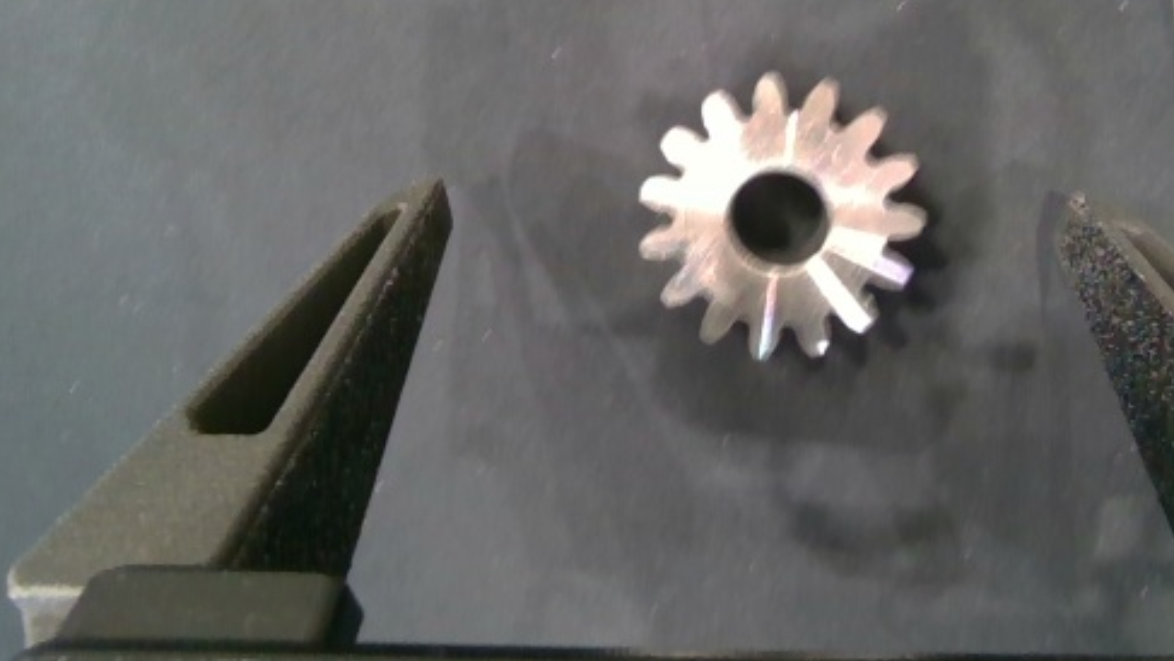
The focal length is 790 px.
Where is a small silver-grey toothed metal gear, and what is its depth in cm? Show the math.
Location: (789, 264)
Endpoints: (671, 215), (924, 215)
Span in pixels = 924 − 671 = 253 px
Actual span ≈ 3.8 cm
Distance = focal length × actual span ÷ span in pixels = 790 × 3.8 ÷ 253 = 11.9 cm
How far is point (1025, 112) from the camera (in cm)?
13.5
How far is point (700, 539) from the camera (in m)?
0.154
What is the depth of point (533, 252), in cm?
14.7
